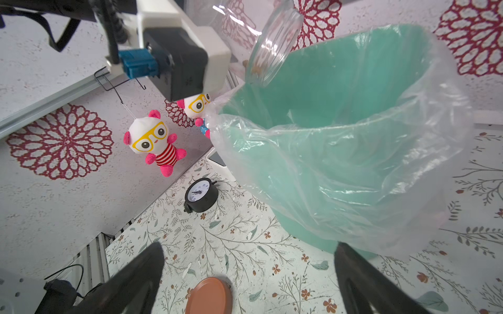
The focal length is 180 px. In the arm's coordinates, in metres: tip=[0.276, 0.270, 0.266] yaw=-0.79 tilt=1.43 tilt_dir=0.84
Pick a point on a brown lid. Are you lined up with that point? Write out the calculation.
Brown lid: pixel (210, 299)
Spot straight below the gripper: below the picture
Offset right in the picture ≈ -0.174 m
Offset up in the picture ≈ 0.066 m
Picture right, in the arm's axes = (cos(yaw), sin(yaw)) = (cos(-0.79), sin(-0.79)) = (0.704, -0.710)
Picture up, in the arm's axes = (-sin(yaw), cos(yaw)) = (0.710, 0.704)
Move = offset right · picture right + offset up · picture up = -0.174 · (0.704, -0.710) + 0.066 · (0.710, 0.704) = (-0.076, 0.170) m
Goal = tip + move = (0.276, 0.270) + (-0.076, 0.170) = (0.200, 0.440) m
Distance to move = √((-0.076)² + 0.170²) = 0.186 m
Lined up (within 0.02 m)? 0.186 ≥ 0.02, so no
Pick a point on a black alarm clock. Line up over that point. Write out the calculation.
Black alarm clock: pixel (201, 194)
Spot straight below the gripper: below the picture
Offset right in the picture ≈ -0.236 m
Offset up in the picture ≈ 0.294 m
Picture right, in the arm's axes = (cos(yaw), sin(yaw)) = (cos(-0.79), sin(-0.79)) = (0.704, -0.710)
Picture up, in the arm's axes = (-sin(yaw), cos(yaw)) = (0.710, 0.704)
Move = offset right · picture right + offset up · picture up = -0.236 · (0.704, -0.710) + 0.294 · (0.710, 0.704) = (0.043, 0.375) m
Goal = tip + move = (0.276, 0.270) + (0.043, 0.375) = (0.319, 0.645) m
Distance to move = √(0.043² + 0.375²) = 0.377 m
Lined up to begin with (within 0.02 m)? 0.377 ≥ 0.02, so no
